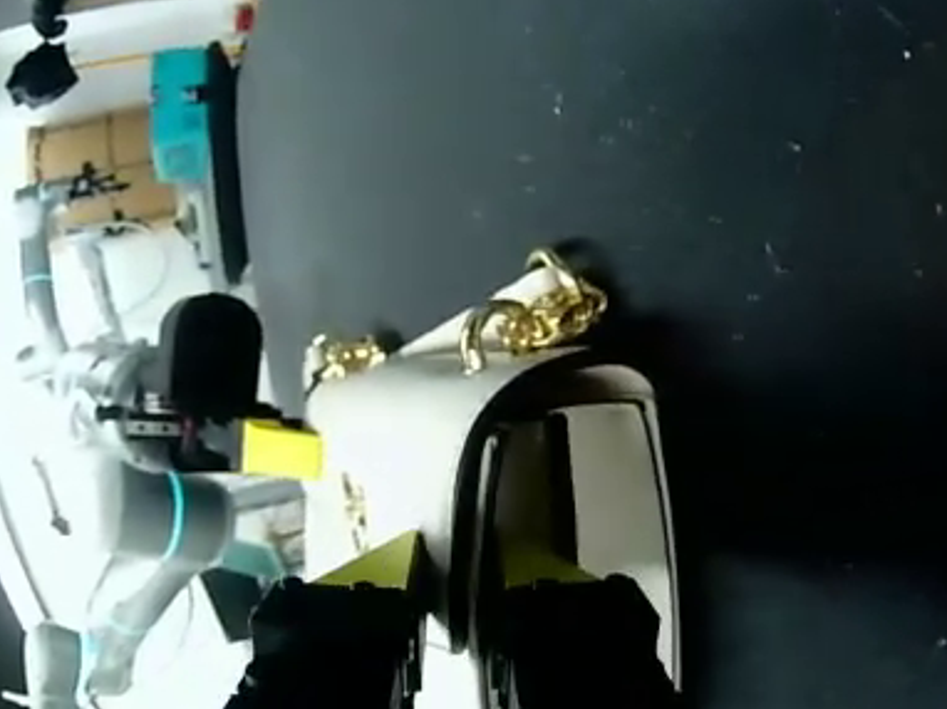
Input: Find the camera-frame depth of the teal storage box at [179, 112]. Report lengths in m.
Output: approximately 1.193m
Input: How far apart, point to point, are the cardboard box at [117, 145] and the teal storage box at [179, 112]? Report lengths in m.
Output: approximately 2.026m
